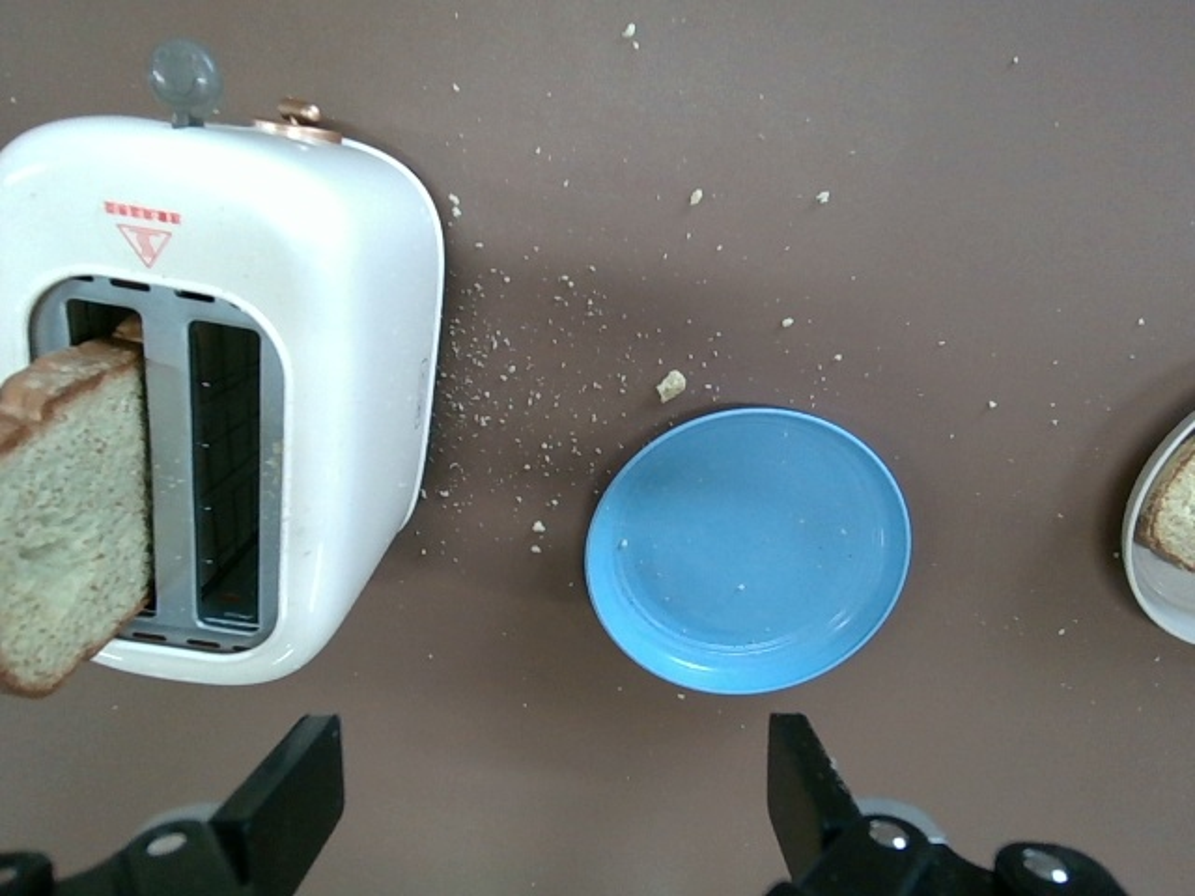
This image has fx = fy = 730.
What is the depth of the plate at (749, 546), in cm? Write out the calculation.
Physical size ≈ 19.6 cm
Edge pixels: (587, 550), (910, 550)
Size in pixels = 910 − 587 = 323 px
Depth = focal length × physical size ÷ size in pixels = 730 × 19.6 ÷ 323 = 44.3 cm
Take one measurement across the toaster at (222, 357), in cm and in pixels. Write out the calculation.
Physical size ≈ 21.7 cm
Edge pixels: (222, 125), (222, 682)
Size in pixels = 682 − 125 = 557 px
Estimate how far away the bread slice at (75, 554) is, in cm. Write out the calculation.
Physical size ≈ 11.2 cm
Edge pixels: (75, 348), (75, 667)
Size in pixels = 667 − 348 = 319 px
Depth = focal length × physical size ÷ size in pixels = 730 × 11.2 ÷ 319 = 25.6 cm
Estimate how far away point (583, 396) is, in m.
0.425
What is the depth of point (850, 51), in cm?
36.1
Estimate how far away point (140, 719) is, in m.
0.512
